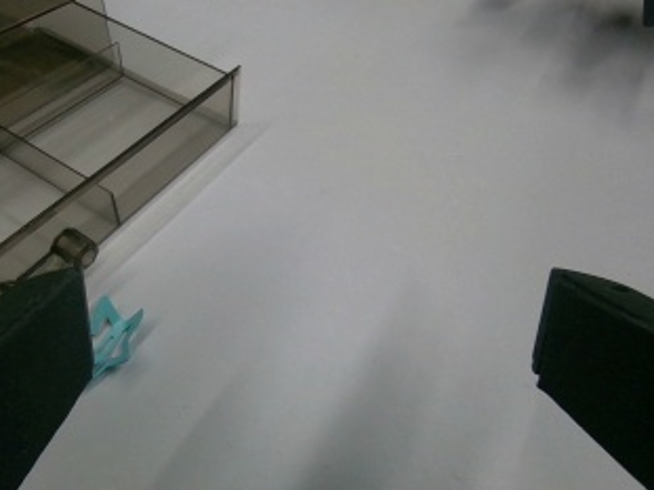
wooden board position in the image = not in this picture
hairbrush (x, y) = not in this picture
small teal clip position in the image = (112, 335)
